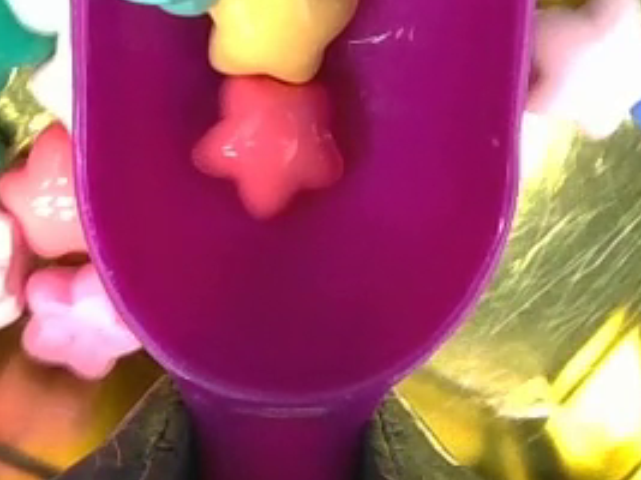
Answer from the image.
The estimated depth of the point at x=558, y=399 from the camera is 218mm.
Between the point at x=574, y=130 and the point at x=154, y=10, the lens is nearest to the point at x=154, y=10.
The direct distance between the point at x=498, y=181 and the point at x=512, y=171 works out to 2mm.
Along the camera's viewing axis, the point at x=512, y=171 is 119mm out.
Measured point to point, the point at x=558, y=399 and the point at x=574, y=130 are 67mm apart.
